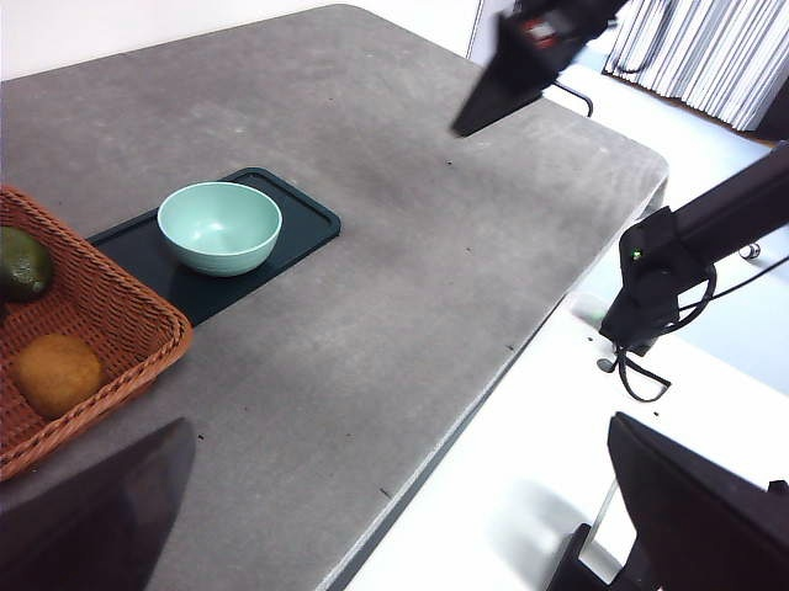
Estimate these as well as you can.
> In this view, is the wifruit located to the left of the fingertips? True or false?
true
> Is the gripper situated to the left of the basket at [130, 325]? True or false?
false
